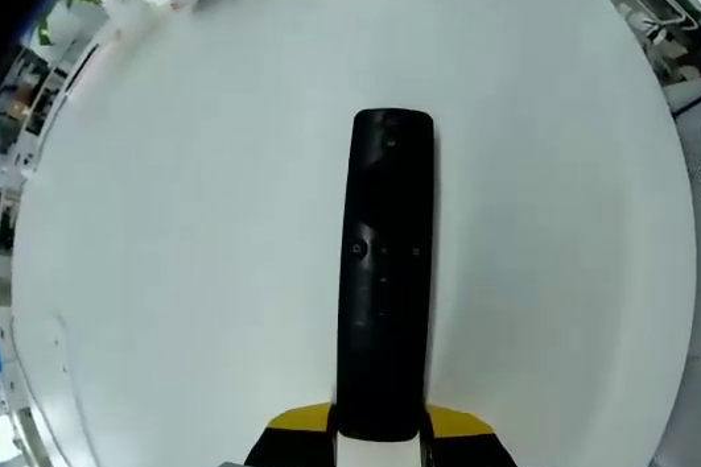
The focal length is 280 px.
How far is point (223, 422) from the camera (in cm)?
13.1
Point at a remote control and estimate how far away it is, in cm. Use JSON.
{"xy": [387, 273], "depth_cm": 10.8}
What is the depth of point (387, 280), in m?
0.11
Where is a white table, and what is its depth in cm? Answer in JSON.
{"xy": [185, 257], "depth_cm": 13.6}
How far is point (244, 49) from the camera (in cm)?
14.0
